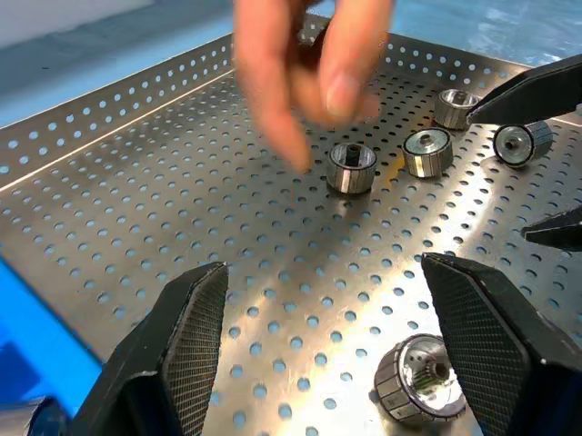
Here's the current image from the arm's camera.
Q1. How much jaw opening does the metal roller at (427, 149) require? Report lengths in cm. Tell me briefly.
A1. roughly 3.6 cm

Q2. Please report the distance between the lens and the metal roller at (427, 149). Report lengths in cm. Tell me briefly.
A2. 28.6 cm from the camera.

